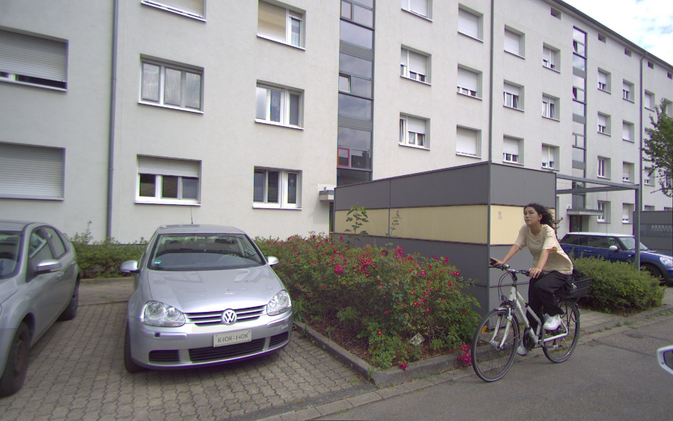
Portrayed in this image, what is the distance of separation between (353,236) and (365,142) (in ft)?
27.6

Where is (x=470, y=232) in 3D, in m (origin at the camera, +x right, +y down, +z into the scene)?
(1.90, 0.27, 4.98)

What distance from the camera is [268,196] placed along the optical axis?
1218 centimetres

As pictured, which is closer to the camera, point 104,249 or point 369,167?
point 104,249

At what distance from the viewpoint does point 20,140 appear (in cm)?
866

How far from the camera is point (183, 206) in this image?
34.3 feet

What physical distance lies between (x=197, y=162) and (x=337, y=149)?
6.53 meters

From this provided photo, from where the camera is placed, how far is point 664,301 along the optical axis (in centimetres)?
662

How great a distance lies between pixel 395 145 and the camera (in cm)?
1443

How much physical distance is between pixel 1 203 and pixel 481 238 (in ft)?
35.9

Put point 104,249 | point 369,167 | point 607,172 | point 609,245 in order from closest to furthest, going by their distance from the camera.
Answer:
point 104,249 < point 609,245 < point 369,167 < point 607,172

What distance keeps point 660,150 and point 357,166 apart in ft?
62.7

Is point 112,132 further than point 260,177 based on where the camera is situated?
No

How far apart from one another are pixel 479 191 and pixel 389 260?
5.48 ft

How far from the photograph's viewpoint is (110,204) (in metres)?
9.57

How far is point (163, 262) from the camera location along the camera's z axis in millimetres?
5319

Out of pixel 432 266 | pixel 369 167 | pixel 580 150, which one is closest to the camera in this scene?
pixel 432 266

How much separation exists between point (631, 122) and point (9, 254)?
3347cm

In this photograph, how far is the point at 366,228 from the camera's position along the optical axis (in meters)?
7.29

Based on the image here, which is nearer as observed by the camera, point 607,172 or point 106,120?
point 106,120

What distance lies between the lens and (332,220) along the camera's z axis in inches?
338

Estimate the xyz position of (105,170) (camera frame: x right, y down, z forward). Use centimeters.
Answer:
(-645, -113, 952)

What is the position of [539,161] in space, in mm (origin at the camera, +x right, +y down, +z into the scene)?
(11886, -2949, 20446)
